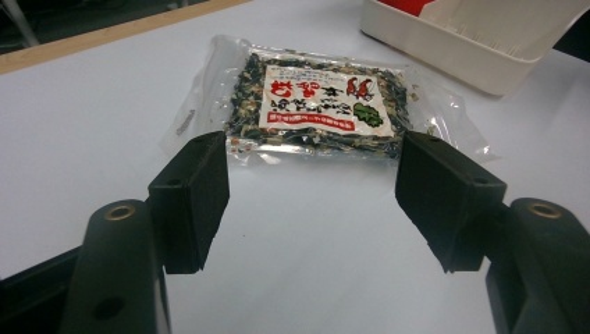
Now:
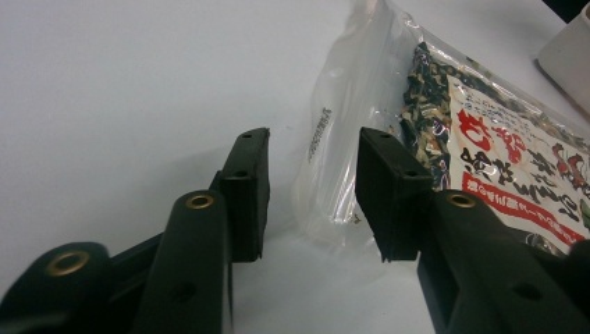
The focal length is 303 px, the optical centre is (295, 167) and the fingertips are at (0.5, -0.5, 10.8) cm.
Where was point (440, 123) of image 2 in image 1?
[256, 93]
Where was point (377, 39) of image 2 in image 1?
[218, 62]
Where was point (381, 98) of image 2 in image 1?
[220, 93]
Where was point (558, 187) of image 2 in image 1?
[339, 101]
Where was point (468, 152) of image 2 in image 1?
[274, 101]
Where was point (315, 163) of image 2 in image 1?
[184, 135]
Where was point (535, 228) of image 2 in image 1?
[311, 125]
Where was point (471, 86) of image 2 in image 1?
[285, 66]
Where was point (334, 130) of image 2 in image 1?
[196, 118]
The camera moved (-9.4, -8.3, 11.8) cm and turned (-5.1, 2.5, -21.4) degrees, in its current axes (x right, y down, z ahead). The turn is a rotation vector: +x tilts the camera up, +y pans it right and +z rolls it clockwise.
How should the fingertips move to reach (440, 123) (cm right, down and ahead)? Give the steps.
Same point in image 1: (256, 93)
Lens distortion: small
With the camera's turn undone = (256, 93) rotated by (5.1, -2.5, 21.4) degrees = (277, 52)
Parallax in x = 277 - 440 = -163 px
Pixels from centre = 277 - 295 = -18 px
Depth = (focal length * move right - pixels from centre * move ahead) / parallax = (303 * (-9.4) - (-18) * 11.8) / (-163) = (-2848.2 - (-212.4)) / (-163) = -2635.8 / (-163) = 16.2 cm
Right of the camera = (x - centre x) * depth / focal length = (440 - 295) * 16.2 / 303 = 7.8 cm
Down from the camera = (y - centre y) * depth / focal length = (123 - 167) * 16.2 / 303 = -2.4 cm
From the fingertips = (right, down, depth) - fingertips = (7.8, -2.4, 16.2) - (0.5, -0.5, 10.8) = (7.3, -1.9, 5.4) cm
Between the fingers? no
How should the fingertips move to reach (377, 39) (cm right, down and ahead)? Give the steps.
Same point in image 1: (218, 62)
Lens distortion: small
With the camera's turn undone = (218, 62) rotated by (5.1, -2.5, 21.4) degrees = (252, 5)
Parallax in x = 252 - 377 = -125 px
Pixels from centre = 252 - 295 = -43 px
Depth = (focal length * move right - pixels from centre * move ahead) / parallax = (303 * (-9.4) - (-43) * 11.8) / (-125) = (-2848.2 - (-507.4)) / (-125) = -2340.8 / (-125) = 18.7 cm
Right of the camera = (x - centre x) * depth / focal length = (377 - 295) * 18.7 / 303 = 5.1 cm
Down from the camera = (y - centre y) * depth / focal length = (39 - 167) * 18.7 / 303 = -7.9 cm
From the fingertips = (right, down, depth) - fingertips = (5.1, -7.9, 18.7) - (0.5, -0.5, 10.8) = (4.6, -7.4, 7.9) cm
Between the fingers? no
